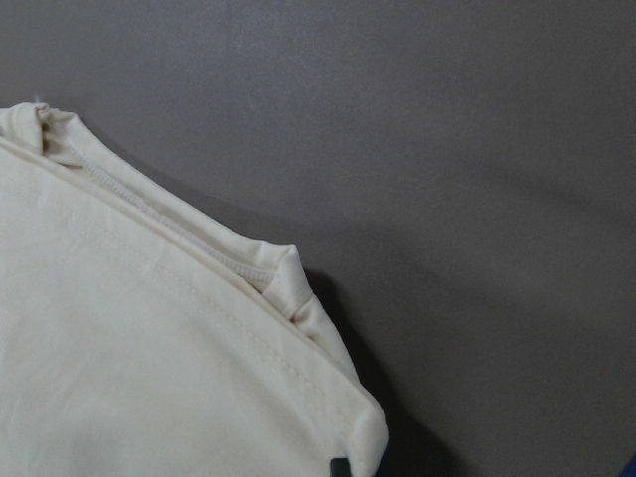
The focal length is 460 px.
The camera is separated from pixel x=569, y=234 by 17.0 centimeters.
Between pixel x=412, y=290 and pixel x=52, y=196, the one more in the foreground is pixel x=412, y=290.
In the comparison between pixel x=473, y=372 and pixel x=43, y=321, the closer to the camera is pixel x=473, y=372.
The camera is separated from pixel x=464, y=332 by 18.0 centimeters.
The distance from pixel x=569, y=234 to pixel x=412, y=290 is 6.2 centimeters.
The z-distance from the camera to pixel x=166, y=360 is 20.2 centimeters.
